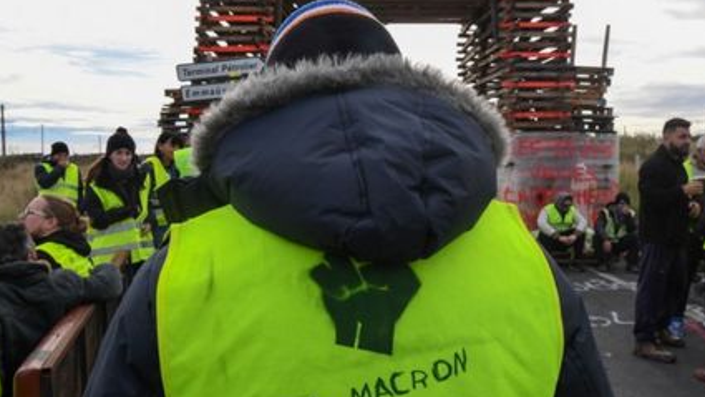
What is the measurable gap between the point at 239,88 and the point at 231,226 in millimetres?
231

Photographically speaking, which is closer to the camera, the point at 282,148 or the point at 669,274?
the point at 282,148

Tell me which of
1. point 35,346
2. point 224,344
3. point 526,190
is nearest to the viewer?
point 224,344

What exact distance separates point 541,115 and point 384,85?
1189 centimetres

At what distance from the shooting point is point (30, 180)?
3013 cm

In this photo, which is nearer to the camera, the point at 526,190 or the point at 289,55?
the point at 289,55

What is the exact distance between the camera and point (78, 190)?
29.2 ft

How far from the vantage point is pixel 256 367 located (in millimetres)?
1154

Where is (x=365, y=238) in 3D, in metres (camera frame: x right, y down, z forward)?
(0.02, 0.06, 1.10)

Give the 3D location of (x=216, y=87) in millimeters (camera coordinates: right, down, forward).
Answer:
(-1000, -813, 5723)

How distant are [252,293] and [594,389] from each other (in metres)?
0.74

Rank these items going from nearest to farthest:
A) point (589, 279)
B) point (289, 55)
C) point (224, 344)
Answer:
point (224, 344)
point (289, 55)
point (589, 279)

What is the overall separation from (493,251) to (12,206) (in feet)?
66.4

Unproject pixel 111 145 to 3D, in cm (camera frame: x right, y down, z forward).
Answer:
(-217, -47, 700)

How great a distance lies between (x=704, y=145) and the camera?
675cm

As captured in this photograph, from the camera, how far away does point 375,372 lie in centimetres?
119

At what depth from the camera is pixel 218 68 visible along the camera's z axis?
18.4ft

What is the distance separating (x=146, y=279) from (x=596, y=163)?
1225cm

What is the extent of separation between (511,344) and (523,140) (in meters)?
11.6

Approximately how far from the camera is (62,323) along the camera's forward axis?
3.76 m

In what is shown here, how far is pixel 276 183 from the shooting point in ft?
3.77

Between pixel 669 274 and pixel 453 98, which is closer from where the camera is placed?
pixel 453 98

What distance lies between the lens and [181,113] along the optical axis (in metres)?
11.9
